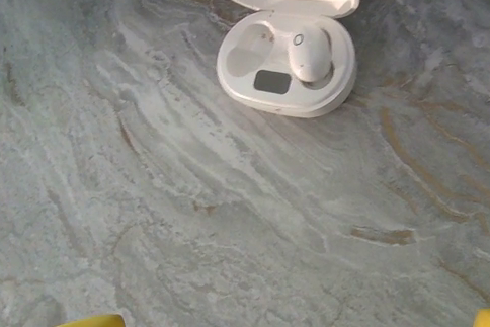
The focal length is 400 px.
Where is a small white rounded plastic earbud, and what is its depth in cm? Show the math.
Location: (309, 45)
Opposite edges: (309, 25), (309, 82)
Size in pixels = 82 - 25 = 57 px
True size ~ 2.1 cm
Distance from the camera = focal length * true size / size in pixels = 400 * 2.1 / 57 = 14.7 cm
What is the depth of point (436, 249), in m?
0.145
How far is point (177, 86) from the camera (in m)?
0.195
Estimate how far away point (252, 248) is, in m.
0.170
